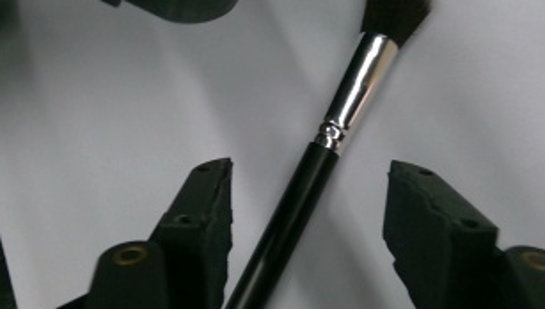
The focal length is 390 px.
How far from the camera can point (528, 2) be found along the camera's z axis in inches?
5.83

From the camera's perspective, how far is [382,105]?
0.481 feet

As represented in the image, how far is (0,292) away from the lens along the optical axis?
9.56 inches

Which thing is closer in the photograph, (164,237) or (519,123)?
(164,237)

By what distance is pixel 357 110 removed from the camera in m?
0.144

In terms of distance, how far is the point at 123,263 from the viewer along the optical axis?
0.210 feet

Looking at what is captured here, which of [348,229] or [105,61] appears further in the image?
[105,61]

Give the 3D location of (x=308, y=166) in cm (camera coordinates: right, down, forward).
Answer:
(1.3, 0.4, 13.9)

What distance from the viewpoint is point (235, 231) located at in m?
0.142

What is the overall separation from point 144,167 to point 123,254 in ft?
0.301

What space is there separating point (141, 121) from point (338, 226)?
0.090 metres

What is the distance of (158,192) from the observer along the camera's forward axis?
0.151 metres

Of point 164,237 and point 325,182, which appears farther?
point 325,182

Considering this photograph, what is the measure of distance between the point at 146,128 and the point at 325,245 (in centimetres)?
8.6

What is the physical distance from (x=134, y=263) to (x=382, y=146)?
10.3 centimetres

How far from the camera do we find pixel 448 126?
5.53 inches

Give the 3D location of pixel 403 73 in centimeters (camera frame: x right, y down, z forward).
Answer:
(5.0, -3.1, 14.8)

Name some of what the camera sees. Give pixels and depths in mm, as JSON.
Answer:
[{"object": "brush", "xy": [313, 167], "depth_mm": 138}]
